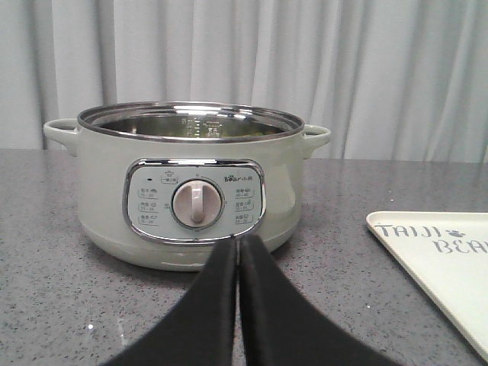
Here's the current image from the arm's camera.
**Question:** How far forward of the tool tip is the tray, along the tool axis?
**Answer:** 10.0 inches

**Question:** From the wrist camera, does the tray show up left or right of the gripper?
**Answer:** right

